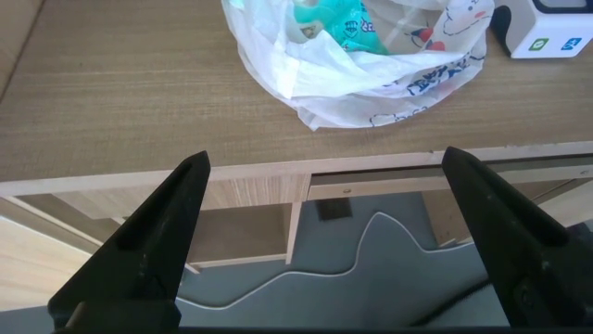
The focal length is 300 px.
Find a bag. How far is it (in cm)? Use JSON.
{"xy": [372, 69], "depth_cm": 26.8}
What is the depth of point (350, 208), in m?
1.023
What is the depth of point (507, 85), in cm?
36.5
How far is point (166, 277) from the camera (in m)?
0.087
